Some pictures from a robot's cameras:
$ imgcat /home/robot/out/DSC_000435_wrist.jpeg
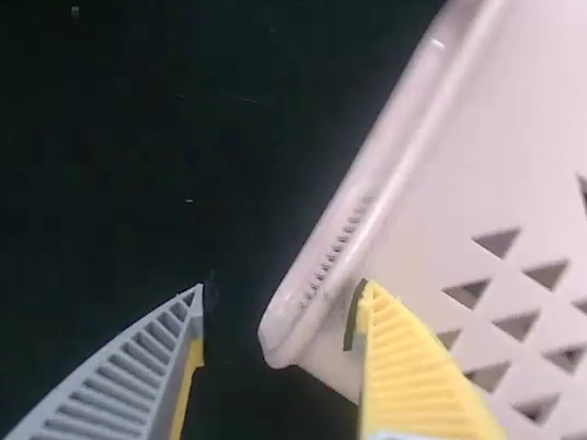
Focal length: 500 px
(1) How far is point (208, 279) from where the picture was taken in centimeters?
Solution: 17.7
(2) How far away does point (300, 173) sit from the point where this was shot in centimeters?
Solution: 18.1
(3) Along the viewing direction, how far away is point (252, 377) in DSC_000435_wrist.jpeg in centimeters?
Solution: 18.0
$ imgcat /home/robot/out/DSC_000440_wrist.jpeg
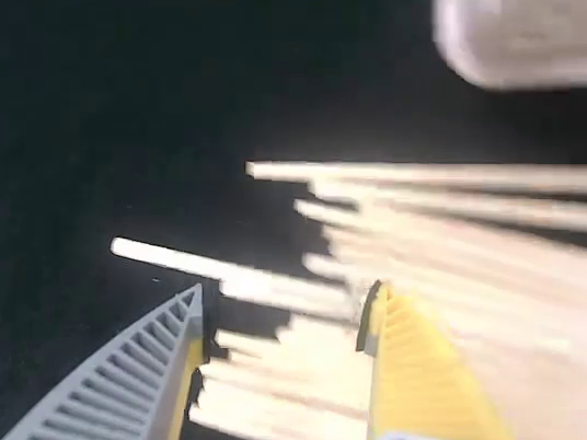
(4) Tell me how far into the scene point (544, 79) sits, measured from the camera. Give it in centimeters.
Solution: 18.2
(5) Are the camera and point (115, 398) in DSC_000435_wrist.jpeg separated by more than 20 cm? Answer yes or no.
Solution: No
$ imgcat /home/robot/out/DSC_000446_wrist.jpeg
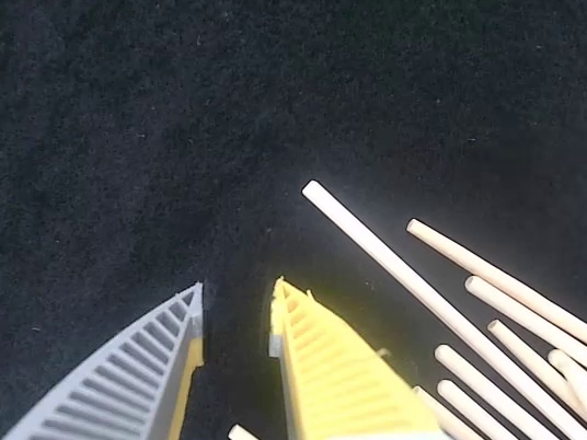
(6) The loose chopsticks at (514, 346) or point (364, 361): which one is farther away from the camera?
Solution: loose chopsticks at (514, 346)
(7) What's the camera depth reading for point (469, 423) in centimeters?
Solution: 16.5
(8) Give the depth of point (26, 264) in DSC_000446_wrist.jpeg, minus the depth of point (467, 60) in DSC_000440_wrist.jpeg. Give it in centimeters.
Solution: -3.2
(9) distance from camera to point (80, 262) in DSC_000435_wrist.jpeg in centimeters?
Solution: 17.0
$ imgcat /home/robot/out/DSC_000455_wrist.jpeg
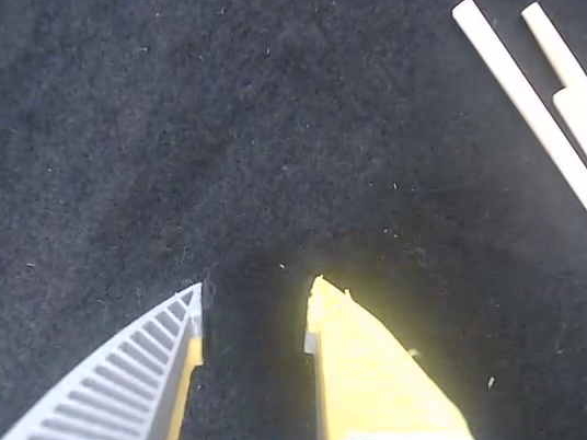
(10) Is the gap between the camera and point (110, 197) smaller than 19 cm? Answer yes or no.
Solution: Yes
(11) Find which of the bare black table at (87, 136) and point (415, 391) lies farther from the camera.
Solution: bare black table at (87, 136)
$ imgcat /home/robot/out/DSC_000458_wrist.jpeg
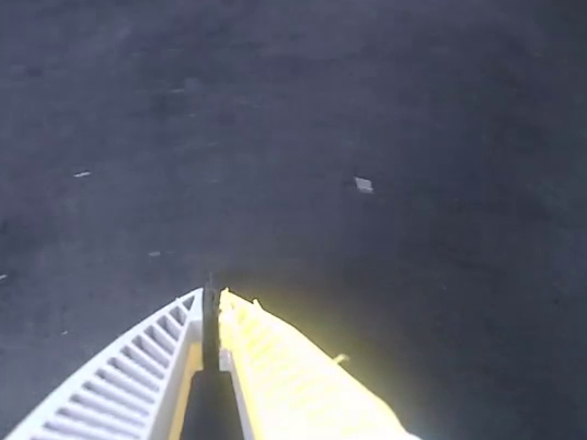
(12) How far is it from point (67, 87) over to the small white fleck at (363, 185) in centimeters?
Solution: 8.5
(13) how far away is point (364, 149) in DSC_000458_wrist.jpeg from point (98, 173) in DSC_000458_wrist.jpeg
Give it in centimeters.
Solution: 7.3
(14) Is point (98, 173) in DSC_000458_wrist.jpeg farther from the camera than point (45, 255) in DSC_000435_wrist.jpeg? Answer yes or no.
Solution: No
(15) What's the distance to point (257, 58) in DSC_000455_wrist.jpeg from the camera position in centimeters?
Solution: 13.7
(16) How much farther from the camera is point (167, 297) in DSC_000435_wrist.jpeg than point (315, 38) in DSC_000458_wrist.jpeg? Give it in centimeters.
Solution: 3.4
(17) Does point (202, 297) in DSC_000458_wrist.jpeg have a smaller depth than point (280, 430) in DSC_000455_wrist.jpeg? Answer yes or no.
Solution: Yes
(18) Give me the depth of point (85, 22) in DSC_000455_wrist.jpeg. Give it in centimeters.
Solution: 13.1
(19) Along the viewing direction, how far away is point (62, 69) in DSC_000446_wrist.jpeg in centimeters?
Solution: 15.9
